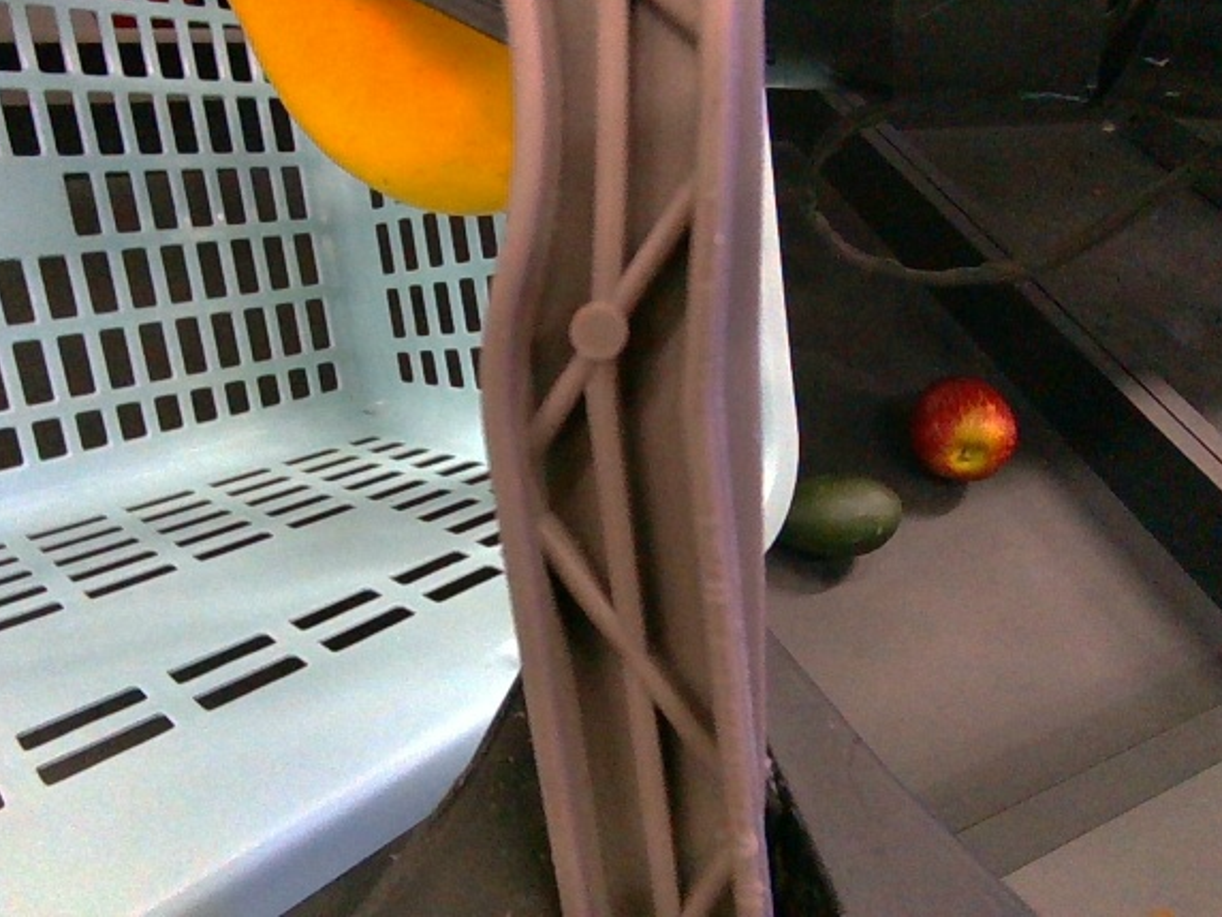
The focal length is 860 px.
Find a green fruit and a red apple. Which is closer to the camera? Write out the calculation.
Green fruit: pixel (842, 516), depth ≈ 60.8 cm
Red apple: pixel (964, 428), depth ≈ 67.9 cm
Compare the depths: 60.8 < 67.9
Answer: green fruit
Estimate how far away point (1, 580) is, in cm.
25.9
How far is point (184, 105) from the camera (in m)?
0.37
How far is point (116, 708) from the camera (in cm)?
18.3
